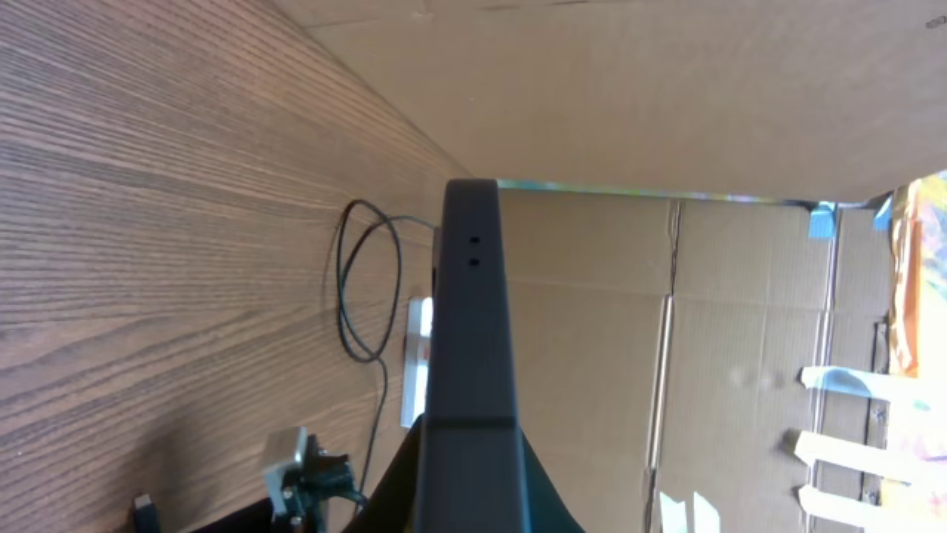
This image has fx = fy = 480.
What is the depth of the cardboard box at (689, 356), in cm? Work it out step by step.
True size ~ 65.7 cm
Opposite edges: (681, 500), (698, 201)
Size in the image = sqrt((698 - 681)**2 + (500 - 201)**2) = 299 px
Distance from the camera = focal length * true size / size in the image = 480 * 65.7 / 299 = 105.5 cm
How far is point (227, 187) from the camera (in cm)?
36.7
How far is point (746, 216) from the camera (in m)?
1.033
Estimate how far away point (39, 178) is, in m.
0.244
